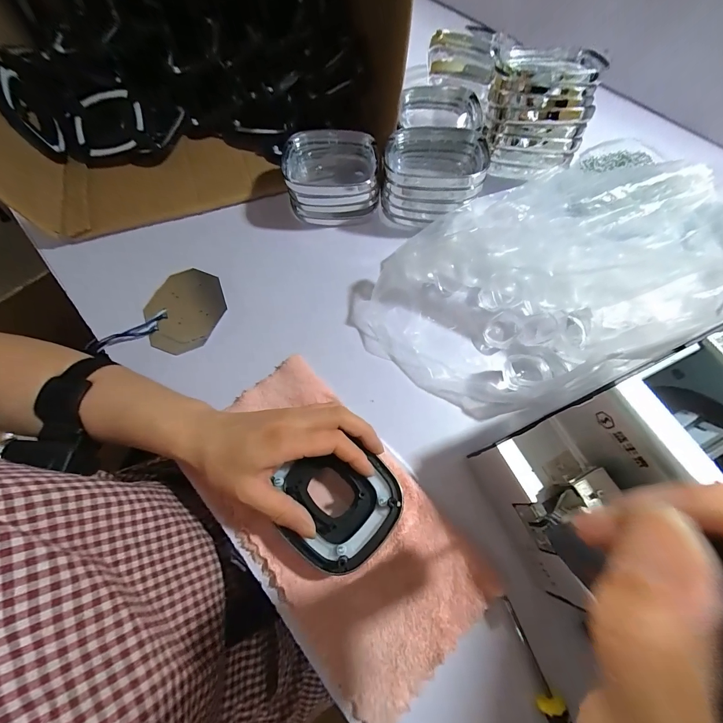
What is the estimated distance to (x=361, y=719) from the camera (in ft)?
0.836

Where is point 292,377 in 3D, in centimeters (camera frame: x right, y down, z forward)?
(-7.4, 1.8, 35.7)

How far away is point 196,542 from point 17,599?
131 mm

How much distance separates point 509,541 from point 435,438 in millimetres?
108

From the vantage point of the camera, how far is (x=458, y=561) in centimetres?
29.2

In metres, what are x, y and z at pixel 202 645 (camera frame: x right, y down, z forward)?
(-0.121, 0.217, 0.257)

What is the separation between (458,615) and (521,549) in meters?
0.075

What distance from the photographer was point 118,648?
194mm

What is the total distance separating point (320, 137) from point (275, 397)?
32.9 centimetres

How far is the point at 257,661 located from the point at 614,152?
777mm

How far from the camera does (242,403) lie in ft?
1.144

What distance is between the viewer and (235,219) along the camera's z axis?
45.9 cm

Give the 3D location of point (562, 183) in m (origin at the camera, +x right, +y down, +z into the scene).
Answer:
(0.241, -0.214, 0.402)

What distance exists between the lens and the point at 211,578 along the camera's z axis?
289 mm

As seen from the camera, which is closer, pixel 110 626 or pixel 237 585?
pixel 110 626

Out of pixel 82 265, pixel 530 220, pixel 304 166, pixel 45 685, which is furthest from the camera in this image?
pixel 82 265

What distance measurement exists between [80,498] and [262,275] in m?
0.368

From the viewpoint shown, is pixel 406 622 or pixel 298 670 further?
pixel 298 670

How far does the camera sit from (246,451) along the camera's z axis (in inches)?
10.55

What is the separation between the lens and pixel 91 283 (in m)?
0.543

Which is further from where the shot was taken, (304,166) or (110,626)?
(304,166)

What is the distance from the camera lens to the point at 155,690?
194 mm

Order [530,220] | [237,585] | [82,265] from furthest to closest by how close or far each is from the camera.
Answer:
[82,265] → [530,220] → [237,585]
